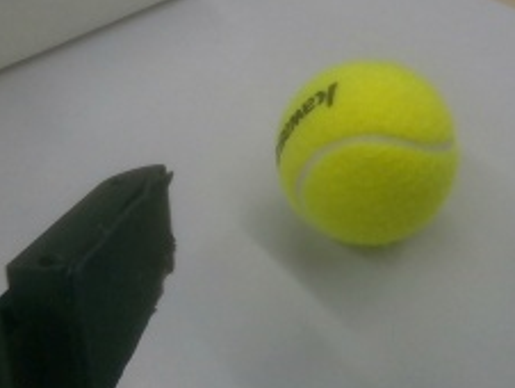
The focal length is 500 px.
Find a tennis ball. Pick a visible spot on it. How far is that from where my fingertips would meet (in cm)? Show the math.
Where the fingertips would meet: at (352, 197), depth ≈ 11.2 cm
Tennis ball: at (365, 154), depth ≈ 15.4 cm
Forward = object depth - fingertip depth = 15.4 - 11.2 = 4.2 cm
Right of the fingertips ≈ 0.7 cm
Down from the fingertips ≈ -1.0 cm
Total distance = √(forward² + right² + down²) = √(4.2² + 0.7² + (-1.0)²) = 4.4 cm
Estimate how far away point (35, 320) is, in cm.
6.1
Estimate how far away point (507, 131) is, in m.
0.244
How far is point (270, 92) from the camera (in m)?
0.263
